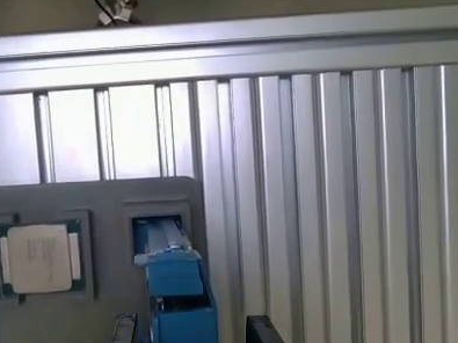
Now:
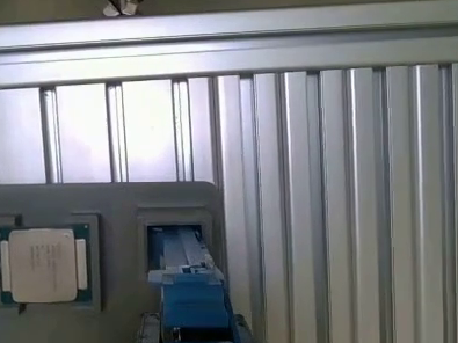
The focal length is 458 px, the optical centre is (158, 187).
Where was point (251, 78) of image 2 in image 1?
[229, 82]
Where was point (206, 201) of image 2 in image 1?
[187, 194]
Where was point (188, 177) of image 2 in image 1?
[171, 173]
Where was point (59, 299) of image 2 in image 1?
[55, 289]
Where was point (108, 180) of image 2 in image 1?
[97, 178]
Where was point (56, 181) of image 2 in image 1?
[49, 180]
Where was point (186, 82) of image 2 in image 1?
[168, 87]
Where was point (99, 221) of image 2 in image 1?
[89, 216]
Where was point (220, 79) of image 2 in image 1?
[201, 83]
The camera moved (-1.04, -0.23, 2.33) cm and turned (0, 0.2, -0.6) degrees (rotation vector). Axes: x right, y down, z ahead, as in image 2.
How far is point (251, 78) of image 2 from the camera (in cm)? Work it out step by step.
In image 1: (229, 82)
Lens distortion: small
Corrected for the turn = (229, 82) rotated by (0, -0.2, 0.6) degrees = (228, 83)
Shift in x = 228 - 251 = -23 px
Pixels from centre = 228 - 158 = 70 px
Depth = (focal length · move right - pixels from centre · move ahead) / shift = (458 · (-1.04) - 70 · 2.33) / (-23) = (-476.32 - 163.1) / (-23) = -639.42 / (-23) = 27.8 cm
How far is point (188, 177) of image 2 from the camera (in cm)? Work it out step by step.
In image 1: (171, 173)
Lens distortion: small
Corrected for the turn = (171, 173) rotated by (0, -0.2, 0.6) degrees = (170, 173)
Shift in x = 170 - 188 = -18 px
Pixels from centre = 170 - 158 = 12 px
Depth = (focal length · move right - pixels from centre · move ahead) / shift = (458 · (-1.04) - 12 · 2.33) / (-18) = (-476.32 - 27.96) / (-18) = -504.28 / (-18) = 28.0 cm
